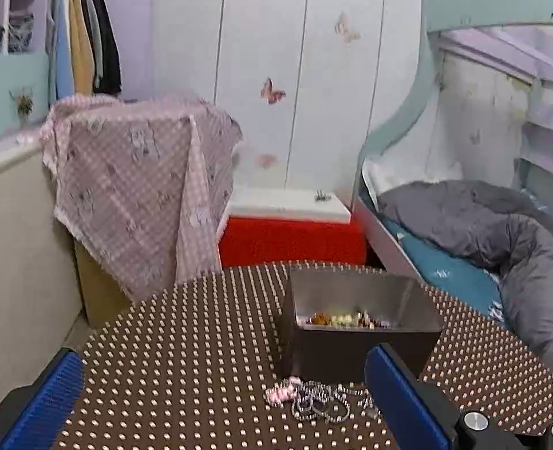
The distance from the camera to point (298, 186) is 184 cm.
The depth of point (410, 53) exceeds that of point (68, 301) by 52 cm.
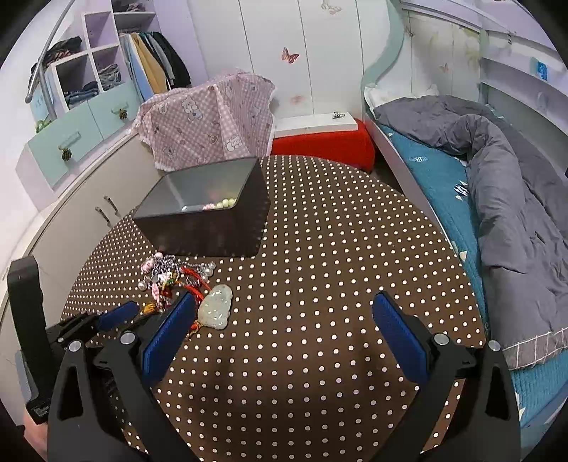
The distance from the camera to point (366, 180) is 28 cm.
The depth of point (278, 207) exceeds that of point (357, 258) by 7 cm.
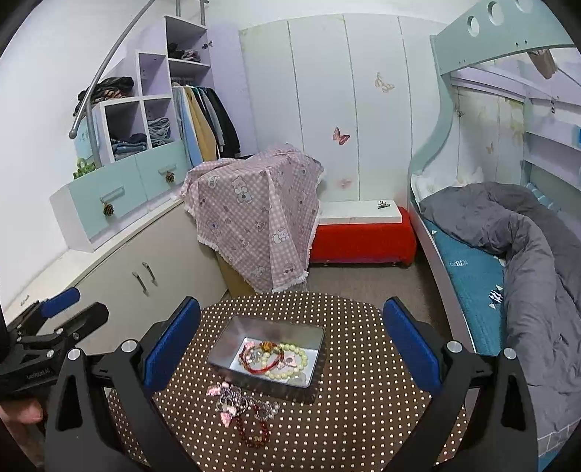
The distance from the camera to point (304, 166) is 133 cm.
